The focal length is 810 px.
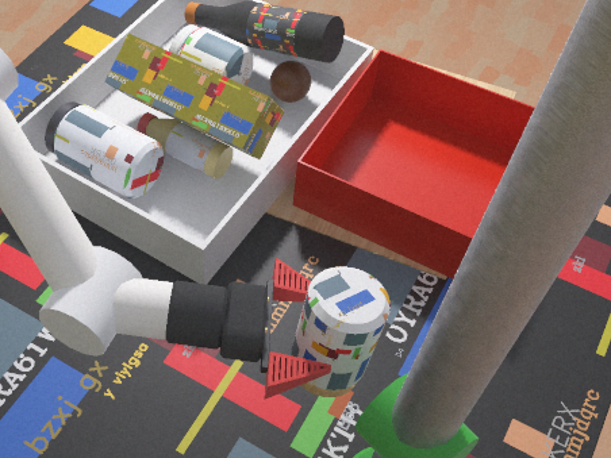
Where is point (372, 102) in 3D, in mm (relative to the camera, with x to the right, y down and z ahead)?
(92, -177, 1141)

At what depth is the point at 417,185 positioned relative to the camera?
41.57 inches

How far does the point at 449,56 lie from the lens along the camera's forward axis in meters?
2.629

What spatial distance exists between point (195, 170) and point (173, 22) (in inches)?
10.86

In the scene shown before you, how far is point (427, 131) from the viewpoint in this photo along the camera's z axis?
1.115 m

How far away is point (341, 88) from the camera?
3.461ft

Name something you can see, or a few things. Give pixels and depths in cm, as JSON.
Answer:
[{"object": "box", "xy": [195, 96], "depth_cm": 96.7}, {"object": "jar", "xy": [341, 327], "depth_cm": 67.7}, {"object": "bottle", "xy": [273, 29], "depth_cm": 105.4}]

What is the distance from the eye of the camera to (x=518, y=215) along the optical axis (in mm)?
443

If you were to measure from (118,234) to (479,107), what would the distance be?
49.2 cm

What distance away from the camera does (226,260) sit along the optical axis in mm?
966

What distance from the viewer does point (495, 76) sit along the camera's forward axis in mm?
2587

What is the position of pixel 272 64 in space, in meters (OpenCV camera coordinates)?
(-0.048, -0.239, 1.173)

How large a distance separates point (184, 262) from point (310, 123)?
23.7 centimetres

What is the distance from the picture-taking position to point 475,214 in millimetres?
1035
